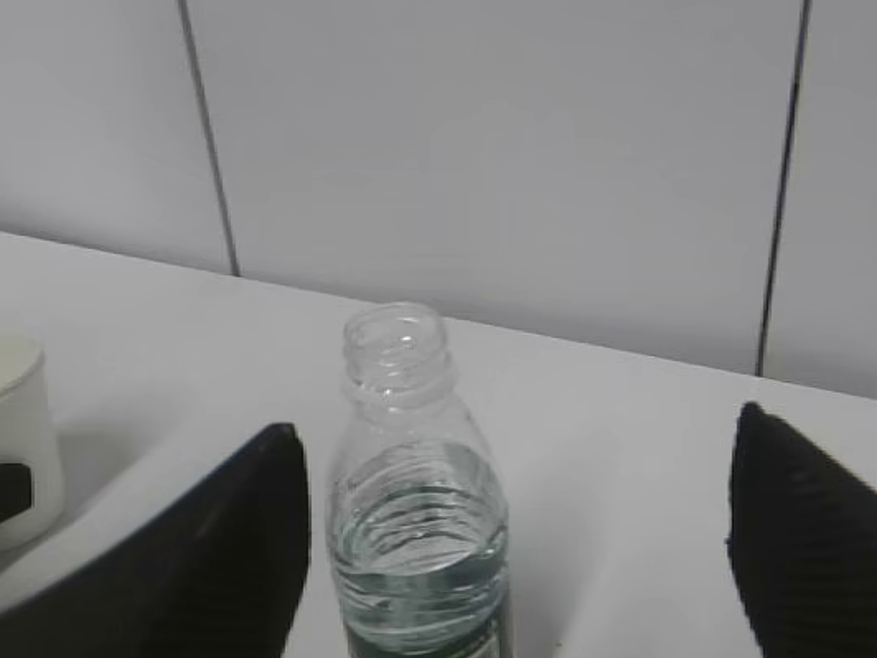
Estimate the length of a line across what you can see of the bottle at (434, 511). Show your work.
Actual size ≈ 5.7 cm
Edge pixels: (329, 517), (507, 508)
Size in pixels = √((507 - 329)² + (517 - 508)²) = 178 px
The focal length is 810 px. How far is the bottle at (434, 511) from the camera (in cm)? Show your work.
Distance from the camera = focal length · actual size / size in pixels = 810 · 5.7 / 178 = 25.9 cm
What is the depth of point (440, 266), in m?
0.588
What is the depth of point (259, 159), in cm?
60.2
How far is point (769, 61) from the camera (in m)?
0.439
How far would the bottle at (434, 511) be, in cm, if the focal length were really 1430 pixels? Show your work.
Distance from the camera = focal length · actual size / size in pixels = 1430 · 5.7 / 178 = 45.8 cm
